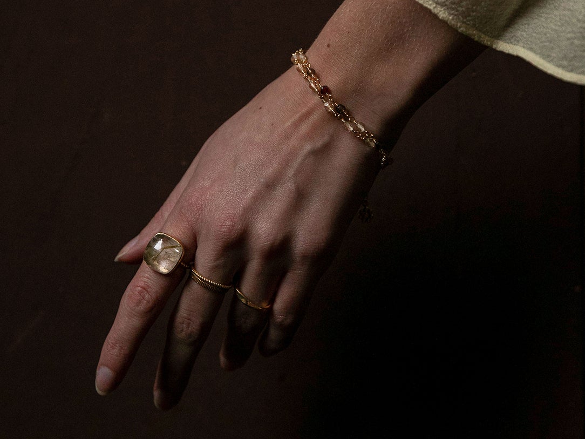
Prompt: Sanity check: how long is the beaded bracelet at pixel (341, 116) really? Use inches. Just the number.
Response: 3.3

